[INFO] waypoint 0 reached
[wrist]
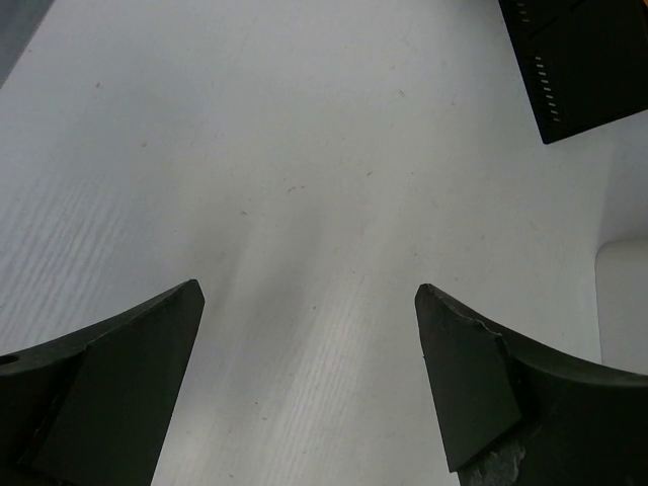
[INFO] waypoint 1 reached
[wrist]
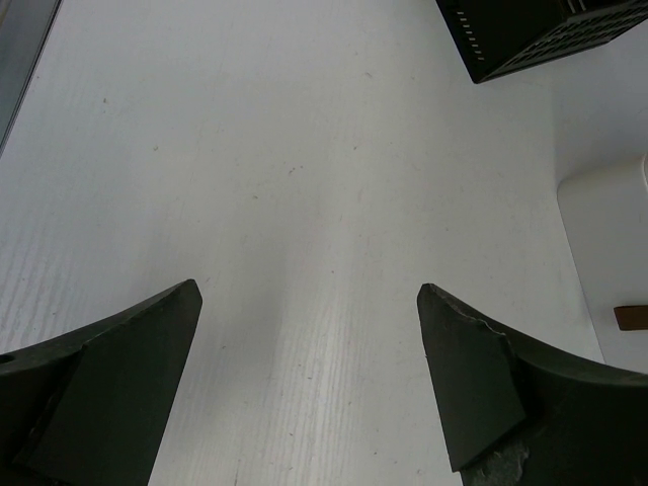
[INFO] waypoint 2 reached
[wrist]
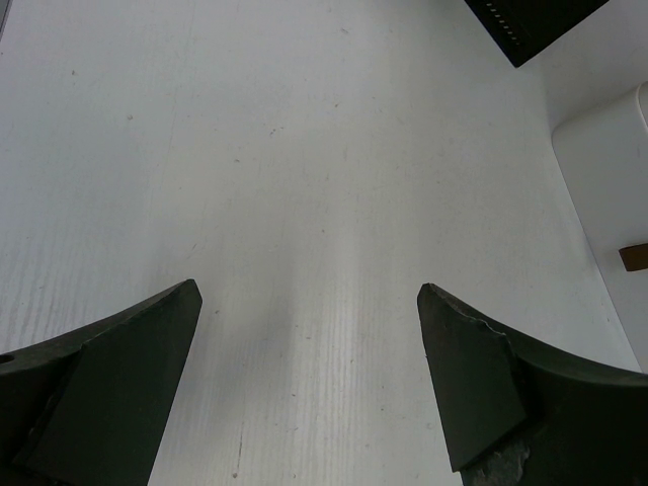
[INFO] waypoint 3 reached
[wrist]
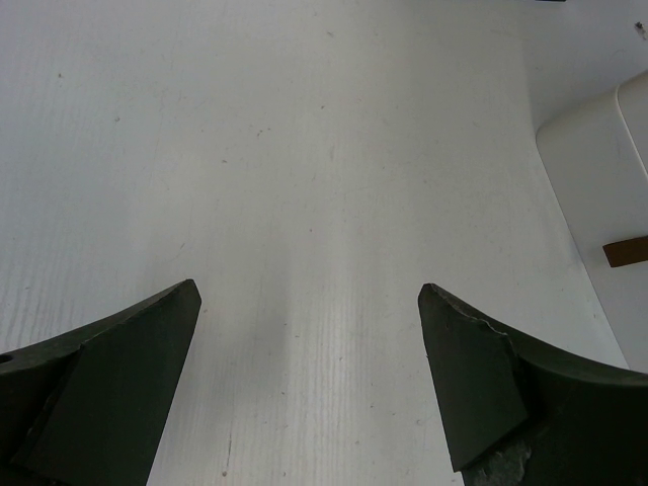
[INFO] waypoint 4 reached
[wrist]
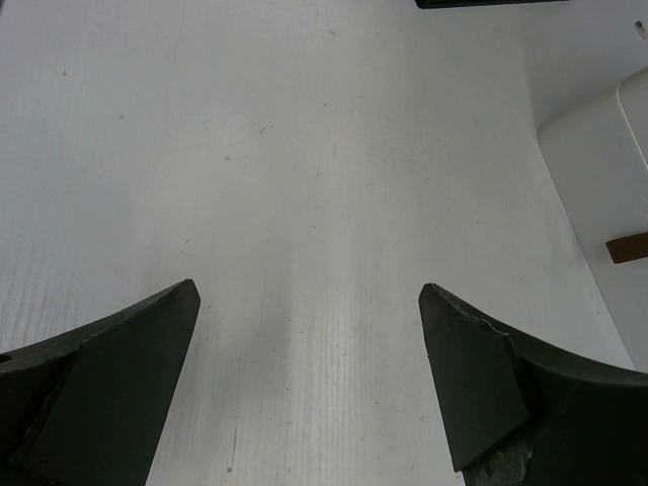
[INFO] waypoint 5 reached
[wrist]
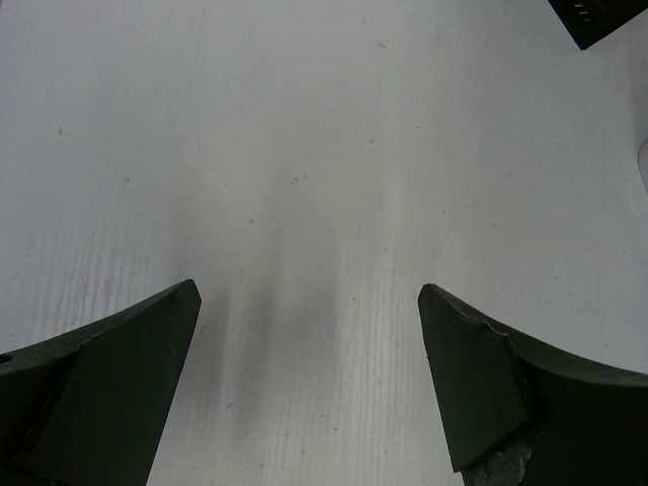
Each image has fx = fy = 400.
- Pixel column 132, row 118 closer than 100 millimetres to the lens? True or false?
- false
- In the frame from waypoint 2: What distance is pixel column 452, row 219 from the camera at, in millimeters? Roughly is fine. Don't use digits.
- three hundred twelve millimetres
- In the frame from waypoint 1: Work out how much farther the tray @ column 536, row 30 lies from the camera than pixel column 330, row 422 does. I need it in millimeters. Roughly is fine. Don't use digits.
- sixty-two millimetres
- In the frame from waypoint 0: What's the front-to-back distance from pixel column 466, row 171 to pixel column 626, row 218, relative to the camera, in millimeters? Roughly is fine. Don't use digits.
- sixty-four millimetres
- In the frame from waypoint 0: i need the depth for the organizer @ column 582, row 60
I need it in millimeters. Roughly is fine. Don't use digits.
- two hundred seventy-nine millimetres
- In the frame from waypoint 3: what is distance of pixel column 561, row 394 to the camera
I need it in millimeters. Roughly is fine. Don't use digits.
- sixty-three millimetres
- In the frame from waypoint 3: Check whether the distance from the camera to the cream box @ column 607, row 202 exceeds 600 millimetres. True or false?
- false
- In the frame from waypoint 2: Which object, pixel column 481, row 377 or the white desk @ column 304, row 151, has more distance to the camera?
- the white desk @ column 304, row 151
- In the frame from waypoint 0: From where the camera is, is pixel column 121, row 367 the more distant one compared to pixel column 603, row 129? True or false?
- false
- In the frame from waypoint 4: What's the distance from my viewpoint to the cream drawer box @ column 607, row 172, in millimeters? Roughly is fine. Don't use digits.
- three hundred thirty-eight millimetres
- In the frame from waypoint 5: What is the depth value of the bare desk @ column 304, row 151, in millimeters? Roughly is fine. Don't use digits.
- two hundred twenty-nine millimetres
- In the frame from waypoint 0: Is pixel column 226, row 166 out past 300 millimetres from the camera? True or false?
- false
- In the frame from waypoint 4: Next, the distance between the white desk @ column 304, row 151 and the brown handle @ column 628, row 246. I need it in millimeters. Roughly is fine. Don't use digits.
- two hundred eighty-eight millimetres
